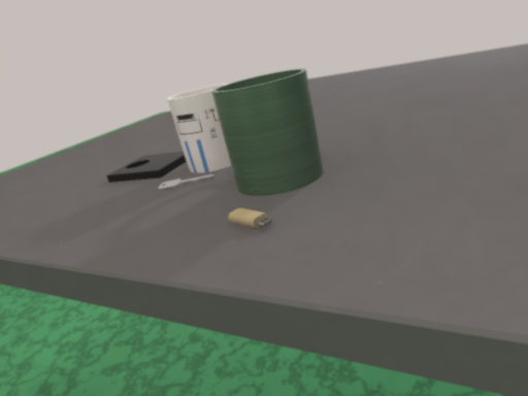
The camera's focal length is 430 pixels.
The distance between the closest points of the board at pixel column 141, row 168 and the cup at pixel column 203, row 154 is 2.0 cm.
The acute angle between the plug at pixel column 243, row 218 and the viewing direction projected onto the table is 39 degrees.
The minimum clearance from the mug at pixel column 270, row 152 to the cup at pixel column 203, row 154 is 1.0 cm.
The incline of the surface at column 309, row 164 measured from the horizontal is 89 degrees.
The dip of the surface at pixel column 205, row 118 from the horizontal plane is 90 degrees.
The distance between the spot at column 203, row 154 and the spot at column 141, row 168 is 9.0 cm.
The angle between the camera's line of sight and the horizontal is 20 degrees.
